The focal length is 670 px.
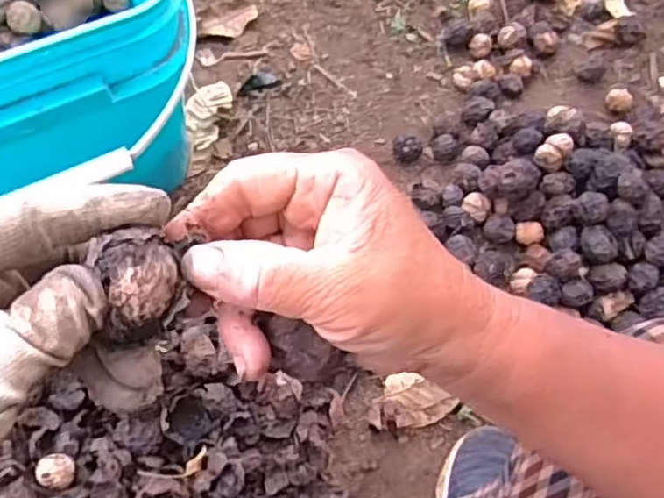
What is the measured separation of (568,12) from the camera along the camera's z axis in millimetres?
1112

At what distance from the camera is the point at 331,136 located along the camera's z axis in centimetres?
92.1

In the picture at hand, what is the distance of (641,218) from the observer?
0.818 metres

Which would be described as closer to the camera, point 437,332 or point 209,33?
point 437,332

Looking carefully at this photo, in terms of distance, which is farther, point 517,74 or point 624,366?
point 517,74

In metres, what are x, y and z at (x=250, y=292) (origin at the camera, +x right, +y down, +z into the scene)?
(-0.028, 0.015, 0.232)

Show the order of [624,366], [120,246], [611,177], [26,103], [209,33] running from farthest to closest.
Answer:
[209,33]
[611,177]
[26,103]
[624,366]
[120,246]

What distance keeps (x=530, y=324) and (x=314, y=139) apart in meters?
0.686

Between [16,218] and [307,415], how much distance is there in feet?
1.737

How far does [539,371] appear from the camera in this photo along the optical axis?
0.830 ft

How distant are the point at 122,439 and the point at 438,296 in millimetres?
487

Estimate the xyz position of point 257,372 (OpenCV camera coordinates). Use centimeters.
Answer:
(-2.7, 4.6, 24.9)

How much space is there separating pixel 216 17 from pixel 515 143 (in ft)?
1.521

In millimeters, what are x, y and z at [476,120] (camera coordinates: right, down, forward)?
(198, -177, 923)

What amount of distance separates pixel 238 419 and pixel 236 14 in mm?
596

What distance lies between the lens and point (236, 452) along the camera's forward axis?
0.653m

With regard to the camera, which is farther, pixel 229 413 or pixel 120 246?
pixel 229 413

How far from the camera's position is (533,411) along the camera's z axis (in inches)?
10.37

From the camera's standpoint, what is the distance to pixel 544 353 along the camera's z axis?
0.254 m

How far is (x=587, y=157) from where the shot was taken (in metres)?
0.860

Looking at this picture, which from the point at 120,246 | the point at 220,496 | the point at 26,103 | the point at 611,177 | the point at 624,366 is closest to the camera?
the point at 120,246

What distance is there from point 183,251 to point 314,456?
501 millimetres

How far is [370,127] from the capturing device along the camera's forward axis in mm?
942
